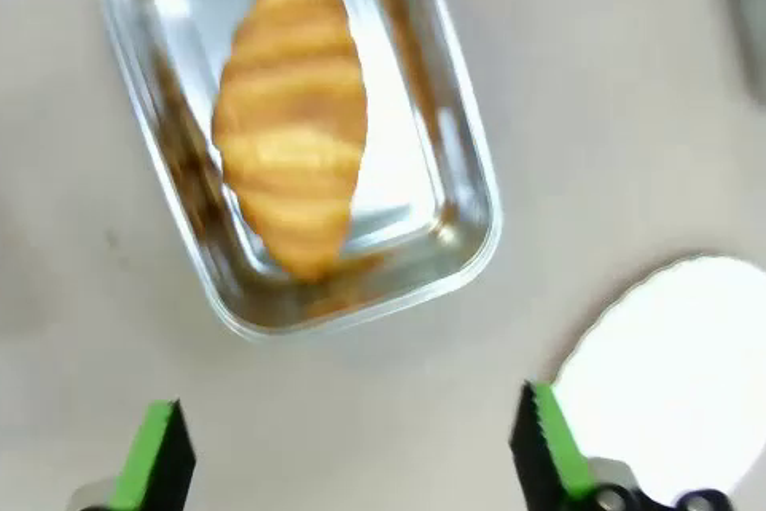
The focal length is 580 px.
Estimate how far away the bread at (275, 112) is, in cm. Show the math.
True size ≈ 6.2 cm
Edge pixels: (217, 102), (364, 129)
Size in the image = √((364 - 217)² + (129 - 102)²) = 149 px
Distance from the camera = focal length × true size / size in the image = 580 × 6.2 / 149 = 24.1 cm
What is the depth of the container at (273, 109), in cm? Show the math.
True size ≈ 12.8 cm
Edge pixels: (150, 151), (459, 48)
Size in the image = √((459 - 150)² + (151 - 48)²) = 326 px
Distance from the camera = focal length × true size / size in the image = 580 × 12.8 / 326 = 22.8 cm
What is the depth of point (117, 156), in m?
0.27
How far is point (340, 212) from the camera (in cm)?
24.9
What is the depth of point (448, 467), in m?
0.33
